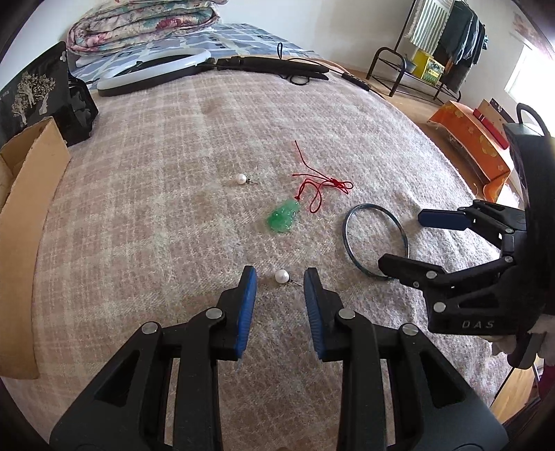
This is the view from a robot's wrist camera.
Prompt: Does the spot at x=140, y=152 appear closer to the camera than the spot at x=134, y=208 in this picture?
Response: No.

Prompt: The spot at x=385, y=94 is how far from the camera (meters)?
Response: 1.365 m.

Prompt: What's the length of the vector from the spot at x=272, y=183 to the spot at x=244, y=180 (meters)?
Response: 0.024 m.

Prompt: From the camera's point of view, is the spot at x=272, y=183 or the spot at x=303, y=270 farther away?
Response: The spot at x=272, y=183.

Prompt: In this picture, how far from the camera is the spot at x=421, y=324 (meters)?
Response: 0.131 m.

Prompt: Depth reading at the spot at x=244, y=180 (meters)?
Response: 0.173 m.

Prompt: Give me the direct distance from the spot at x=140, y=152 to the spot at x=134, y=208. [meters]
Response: 0.071 m.

